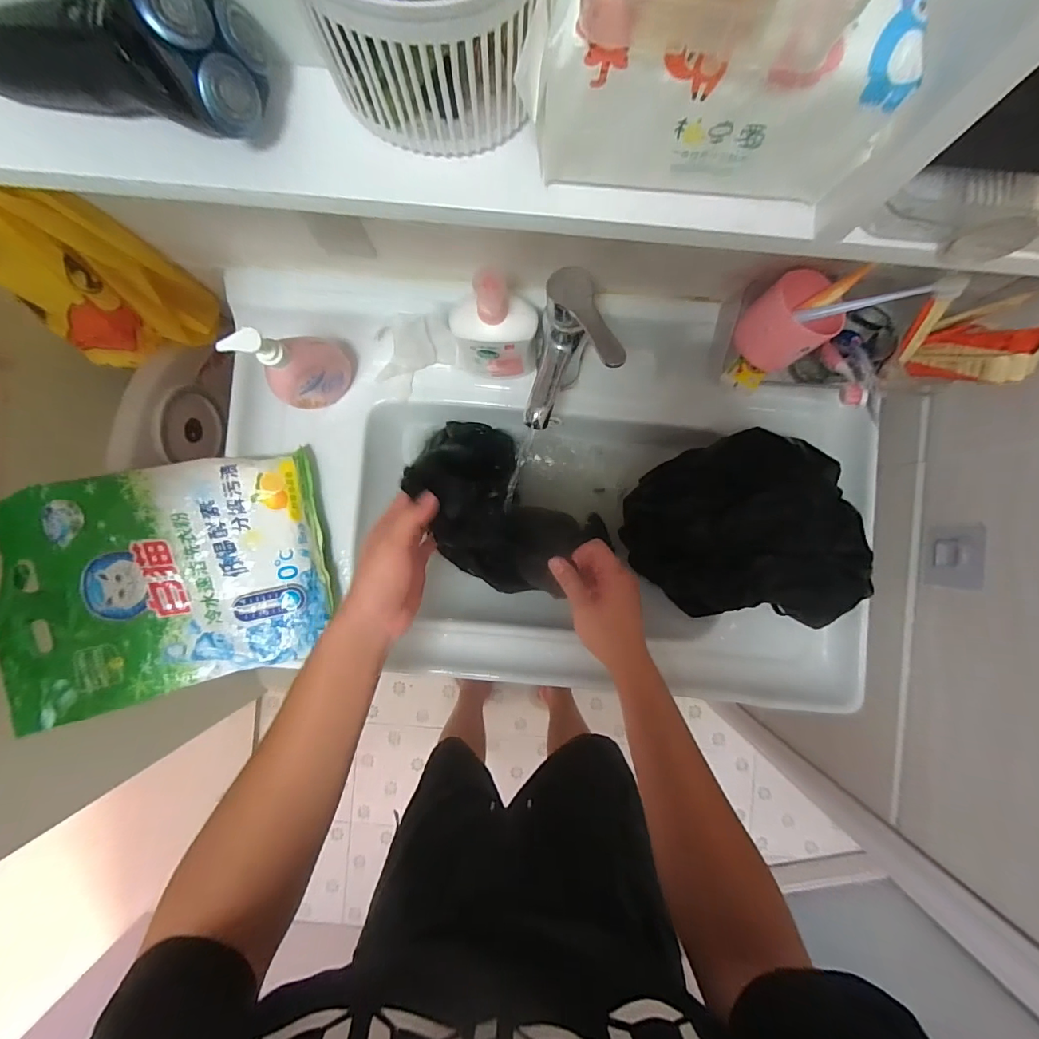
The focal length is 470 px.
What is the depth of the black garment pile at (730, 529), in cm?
60.3
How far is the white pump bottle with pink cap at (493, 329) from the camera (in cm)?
53.0
